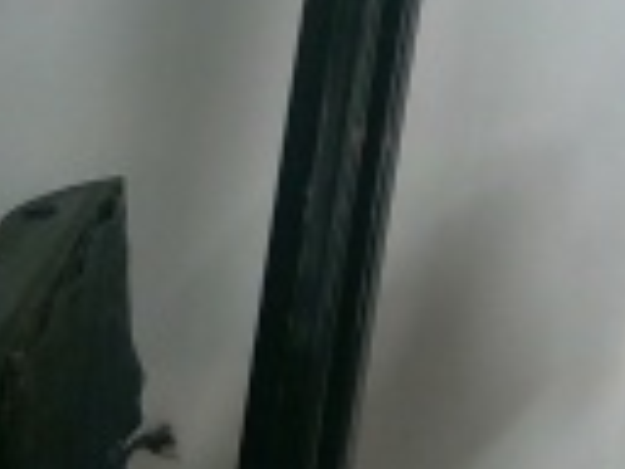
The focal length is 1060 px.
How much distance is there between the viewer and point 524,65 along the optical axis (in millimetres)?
144

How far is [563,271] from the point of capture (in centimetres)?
14.5

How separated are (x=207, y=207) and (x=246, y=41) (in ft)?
0.079

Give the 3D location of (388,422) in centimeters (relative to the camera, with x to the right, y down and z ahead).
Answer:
(1.0, 2.5, 14.4)

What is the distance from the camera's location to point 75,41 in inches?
5.91

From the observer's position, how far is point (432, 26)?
0.472 feet

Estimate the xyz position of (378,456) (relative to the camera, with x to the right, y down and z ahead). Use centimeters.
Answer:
(0.9, 3.0, 14.4)

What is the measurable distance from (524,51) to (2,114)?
0.073 meters

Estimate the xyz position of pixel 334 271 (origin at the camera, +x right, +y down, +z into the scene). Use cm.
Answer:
(0.2, 0.3, 9.2)

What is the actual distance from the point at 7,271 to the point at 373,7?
38 millimetres

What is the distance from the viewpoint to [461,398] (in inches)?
5.69

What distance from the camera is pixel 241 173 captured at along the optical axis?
150 mm

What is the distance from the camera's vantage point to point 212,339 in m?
0.146

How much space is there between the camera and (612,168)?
14.5 cm

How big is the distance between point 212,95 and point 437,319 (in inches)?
1.75

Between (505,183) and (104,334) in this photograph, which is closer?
(104,334)

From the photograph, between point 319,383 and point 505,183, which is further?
point 505,183

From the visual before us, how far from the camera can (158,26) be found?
150mm

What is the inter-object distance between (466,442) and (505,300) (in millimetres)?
20

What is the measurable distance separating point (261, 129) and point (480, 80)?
0.103ft

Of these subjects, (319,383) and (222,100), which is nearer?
(319,383)
